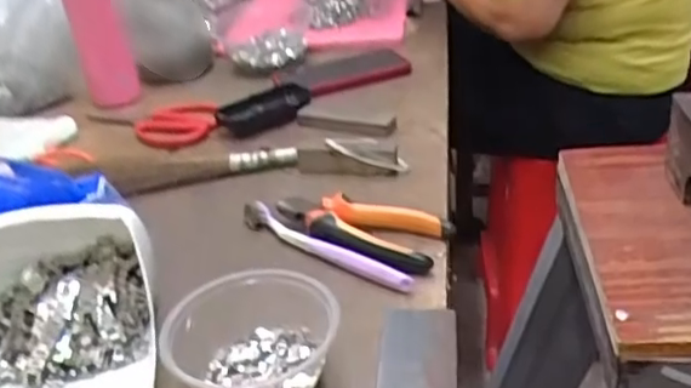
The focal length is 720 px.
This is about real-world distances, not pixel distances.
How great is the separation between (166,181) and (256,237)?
13.5cm

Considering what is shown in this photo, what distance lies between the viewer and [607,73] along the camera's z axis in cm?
111.2

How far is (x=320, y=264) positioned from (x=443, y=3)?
0.731 m

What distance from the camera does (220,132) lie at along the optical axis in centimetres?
79.7

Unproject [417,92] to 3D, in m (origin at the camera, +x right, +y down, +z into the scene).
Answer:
(0.082, -0.114, 0.817)

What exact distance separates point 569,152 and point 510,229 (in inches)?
23.57

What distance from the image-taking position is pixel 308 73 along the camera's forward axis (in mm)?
984

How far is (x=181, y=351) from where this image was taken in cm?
46.9

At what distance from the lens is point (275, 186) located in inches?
27.49

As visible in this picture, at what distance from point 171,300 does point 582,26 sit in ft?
2.676

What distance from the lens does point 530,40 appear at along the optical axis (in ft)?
3.678

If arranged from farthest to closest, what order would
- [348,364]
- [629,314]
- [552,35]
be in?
1. [552,35]
2. [629,314]
3. [348,364]

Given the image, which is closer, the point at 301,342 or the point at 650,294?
the point at 301,342

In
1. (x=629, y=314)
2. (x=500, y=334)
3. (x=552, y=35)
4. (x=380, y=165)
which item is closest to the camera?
(x=629, y=314)

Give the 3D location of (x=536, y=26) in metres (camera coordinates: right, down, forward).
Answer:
(0.305, -0.269, 1.155)

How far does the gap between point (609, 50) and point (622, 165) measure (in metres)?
0.429

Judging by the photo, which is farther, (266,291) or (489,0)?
(489,0)

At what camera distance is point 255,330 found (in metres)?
0.481

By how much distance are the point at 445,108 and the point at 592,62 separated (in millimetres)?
429

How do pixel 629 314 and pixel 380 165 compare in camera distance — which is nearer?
pixel 629 314

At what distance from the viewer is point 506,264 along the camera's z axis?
1384 millimetres

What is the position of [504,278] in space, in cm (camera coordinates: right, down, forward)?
(30.7, 16.2, 139.2)

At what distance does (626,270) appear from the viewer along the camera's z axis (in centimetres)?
58.1
